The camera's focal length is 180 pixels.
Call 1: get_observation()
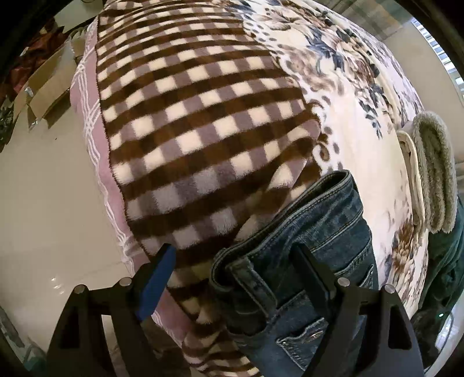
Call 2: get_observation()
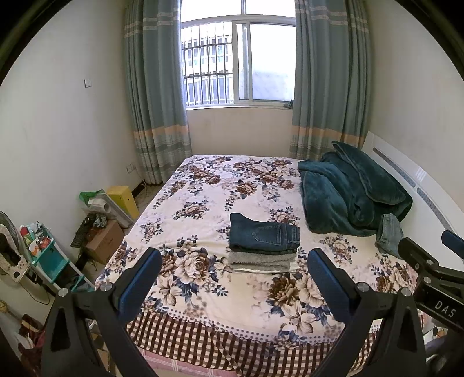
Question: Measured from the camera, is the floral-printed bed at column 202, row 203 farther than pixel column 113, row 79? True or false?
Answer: false

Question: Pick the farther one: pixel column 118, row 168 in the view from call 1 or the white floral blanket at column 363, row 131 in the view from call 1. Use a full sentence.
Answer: Of pixel column 118, row 168 in the view from call 1 and the white floral blanket at column 363, row 131 in the view from call 1, the camera is farther from the white floral blanket at column 363, row 131 in the view from call 1.

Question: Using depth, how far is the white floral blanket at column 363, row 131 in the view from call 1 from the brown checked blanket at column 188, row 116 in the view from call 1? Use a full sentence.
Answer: The actual distance between the white floral blanket at column 363, row 131 in the view from call 1 and the brown checked blanket at column 188, row 116 in the view from call 1 is close to 8.5 inches.

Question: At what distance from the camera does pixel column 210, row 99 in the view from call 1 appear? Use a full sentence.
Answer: The picture puts pixel column 210, row 99 in the view from call 1 at a depth of 5.0 inches.

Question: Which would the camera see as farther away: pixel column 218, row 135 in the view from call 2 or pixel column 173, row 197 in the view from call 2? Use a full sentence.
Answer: Comparing pixel column 173, row 197 in the view from call 2 and pixel column 218, row 135 in the view from call 2, the more distant object is pixel column 218, row 135 in the view from call 2.

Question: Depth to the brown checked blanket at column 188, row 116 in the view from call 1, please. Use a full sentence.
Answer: From where the picture was taken, the brown checked blanket at column 188, row 116 in the view from call 1 is about 4.8 inches away.

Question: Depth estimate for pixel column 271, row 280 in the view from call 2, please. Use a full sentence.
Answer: The range from the camera to pixel column 271, row 280 in the view from call 2 is 27.3 inches.

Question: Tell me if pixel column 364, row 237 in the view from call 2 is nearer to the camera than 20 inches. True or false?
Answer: false

